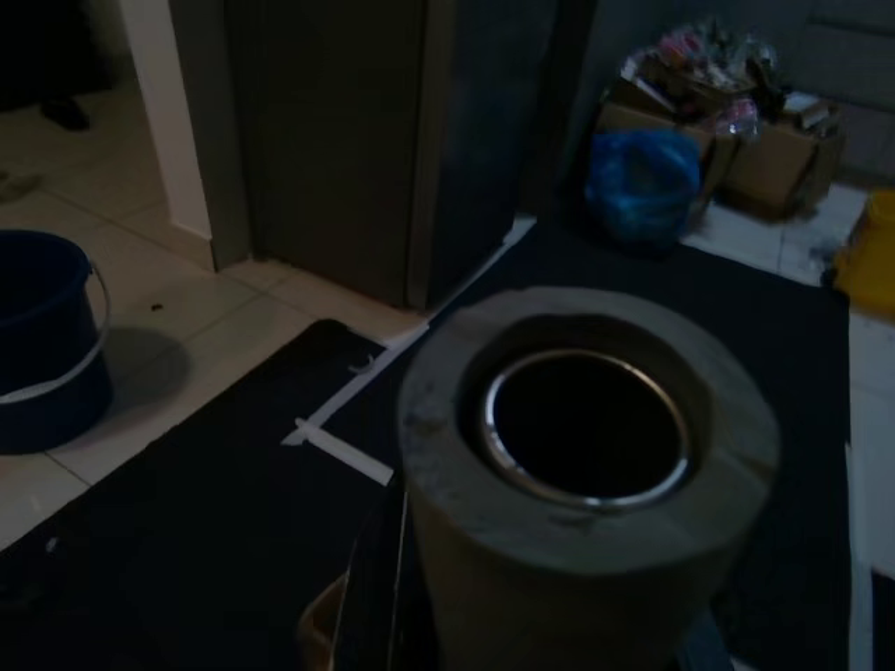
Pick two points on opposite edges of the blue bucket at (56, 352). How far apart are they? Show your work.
Physical span ≈ 31.1 cm
Opposite edges: (56, 236), (56, 445)
Span in the image = 445 − 236 = 209 px
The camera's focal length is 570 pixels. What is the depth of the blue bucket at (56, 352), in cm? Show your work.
Depth = focal length × physical span ÷ span in the image = 570 × 31.1 ÷ 209 = 84.8 cm
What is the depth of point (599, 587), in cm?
6.9
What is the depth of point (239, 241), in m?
1.252
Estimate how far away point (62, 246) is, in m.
0.843
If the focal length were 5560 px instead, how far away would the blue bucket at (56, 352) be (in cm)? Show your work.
Depth = focal length × physical span ÷ span in the image = 5560 × 31.1 ÷ 209 = 827.3 cm
